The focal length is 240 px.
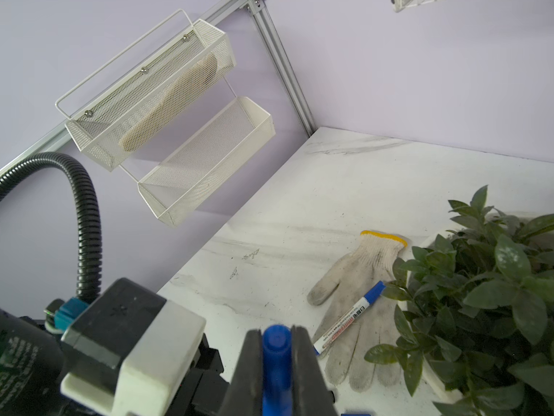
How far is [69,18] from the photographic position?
44.5 centimetres

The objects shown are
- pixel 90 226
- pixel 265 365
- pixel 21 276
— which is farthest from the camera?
pixel 21 276

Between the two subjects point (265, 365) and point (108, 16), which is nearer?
point (265, 365)

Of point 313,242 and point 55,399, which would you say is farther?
point 313,242

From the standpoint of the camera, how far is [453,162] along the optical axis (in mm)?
445

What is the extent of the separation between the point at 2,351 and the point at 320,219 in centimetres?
46.5

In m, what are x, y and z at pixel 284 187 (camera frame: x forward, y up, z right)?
(0.668, 0.053, 0.019)

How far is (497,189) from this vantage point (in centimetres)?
37.6

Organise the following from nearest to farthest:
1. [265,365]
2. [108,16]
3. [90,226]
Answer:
[265,365] < [90,226] < [108,16]

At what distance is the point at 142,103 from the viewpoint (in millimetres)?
415

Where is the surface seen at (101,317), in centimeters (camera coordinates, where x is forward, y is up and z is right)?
(9.7, -4.1, -6.9)

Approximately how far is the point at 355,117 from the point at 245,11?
0.37 meters

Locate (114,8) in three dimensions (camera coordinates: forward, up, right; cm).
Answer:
(47.1, 36.8, -32.1)

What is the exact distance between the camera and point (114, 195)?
0.58 meters

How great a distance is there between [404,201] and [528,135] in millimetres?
186

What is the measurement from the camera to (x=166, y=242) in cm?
68.4

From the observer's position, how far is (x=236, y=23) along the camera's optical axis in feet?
1.95

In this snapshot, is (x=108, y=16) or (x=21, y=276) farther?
(x=21, y=276)

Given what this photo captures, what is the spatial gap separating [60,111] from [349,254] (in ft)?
2.02

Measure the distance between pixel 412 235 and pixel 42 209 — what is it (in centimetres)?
73.7

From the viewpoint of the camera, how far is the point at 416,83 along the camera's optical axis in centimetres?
43.6

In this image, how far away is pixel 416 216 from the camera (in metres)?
0.42

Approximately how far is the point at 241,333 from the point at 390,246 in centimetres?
29.8
